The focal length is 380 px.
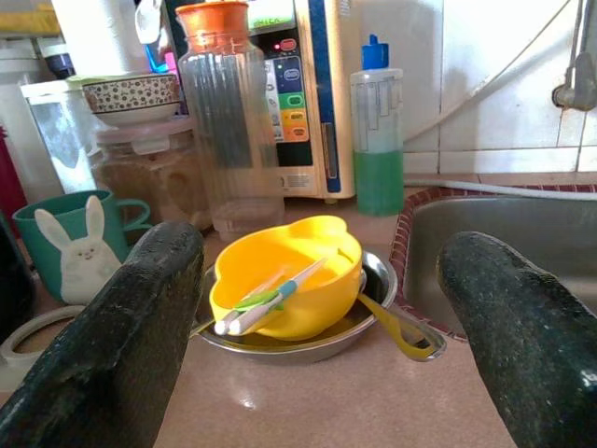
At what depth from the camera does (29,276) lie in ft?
1.128

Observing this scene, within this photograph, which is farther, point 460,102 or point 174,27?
point 460,102

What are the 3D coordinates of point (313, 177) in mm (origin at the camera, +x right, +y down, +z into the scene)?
(17, -59, 490)

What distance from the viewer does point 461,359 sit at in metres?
0.240

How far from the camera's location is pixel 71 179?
0.472m

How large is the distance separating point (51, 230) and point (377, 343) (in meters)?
0.279

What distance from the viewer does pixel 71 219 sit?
31.5cm

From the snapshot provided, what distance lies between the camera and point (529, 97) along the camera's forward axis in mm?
534

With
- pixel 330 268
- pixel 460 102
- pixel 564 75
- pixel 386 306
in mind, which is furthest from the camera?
pixel 460 102

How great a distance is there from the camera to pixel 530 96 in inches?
20.98

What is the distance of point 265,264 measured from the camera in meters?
0.315

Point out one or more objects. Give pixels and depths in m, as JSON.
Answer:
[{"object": "shallow steel dish", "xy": [368, 322], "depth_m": 0.237}]

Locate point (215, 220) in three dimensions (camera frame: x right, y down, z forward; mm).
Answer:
(-102, -2, 448)

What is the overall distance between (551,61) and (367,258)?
0.427m

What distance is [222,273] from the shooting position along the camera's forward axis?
0.269 m

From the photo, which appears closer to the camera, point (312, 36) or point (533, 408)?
point (533, 408)

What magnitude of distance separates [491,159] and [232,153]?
0.410 m

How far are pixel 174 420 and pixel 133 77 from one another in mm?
329
